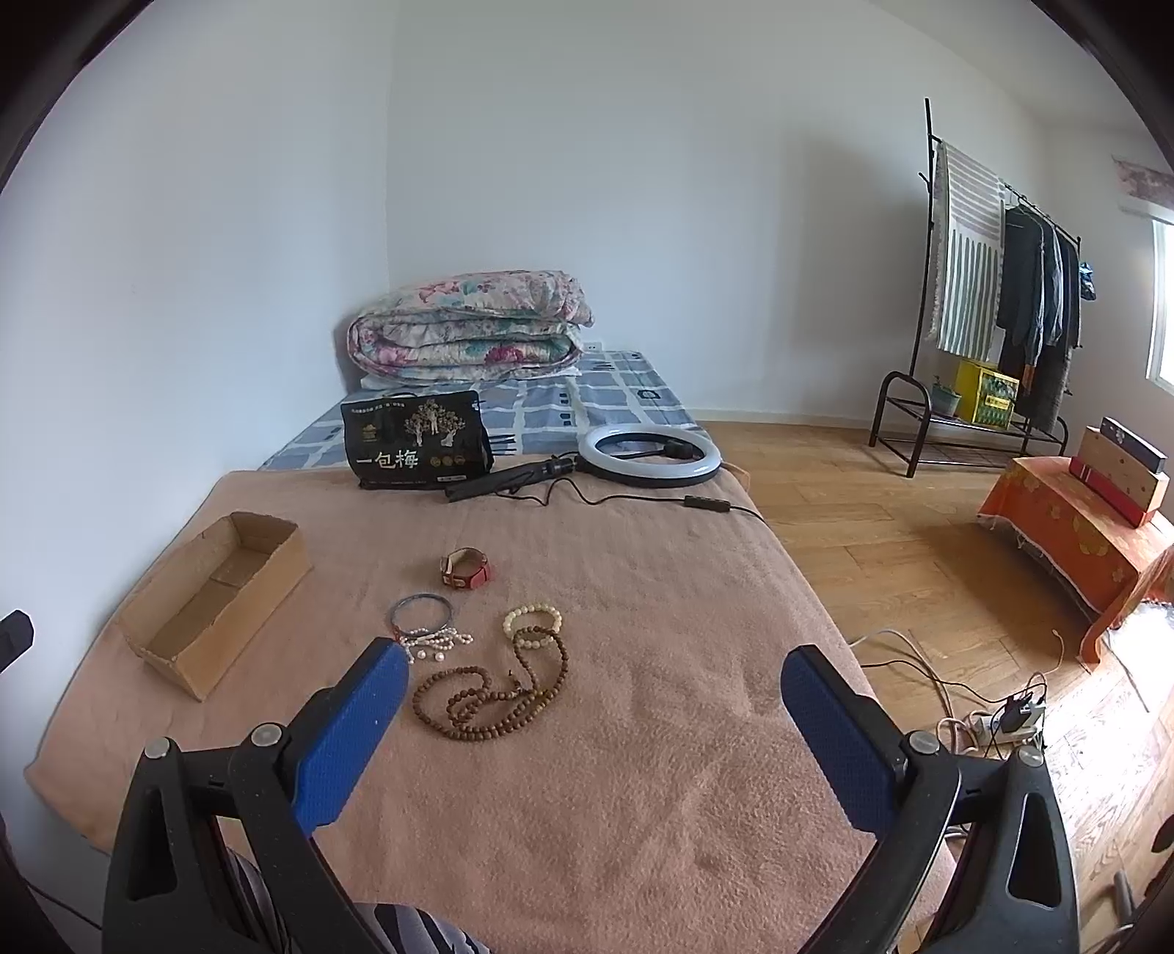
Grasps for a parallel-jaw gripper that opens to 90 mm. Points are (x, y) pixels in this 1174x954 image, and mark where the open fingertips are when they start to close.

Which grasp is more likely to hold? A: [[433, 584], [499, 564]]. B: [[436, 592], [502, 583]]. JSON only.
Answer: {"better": "A", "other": "slips"}

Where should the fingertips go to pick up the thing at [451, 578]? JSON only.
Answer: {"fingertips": [[434, 577], [497, 566]]}

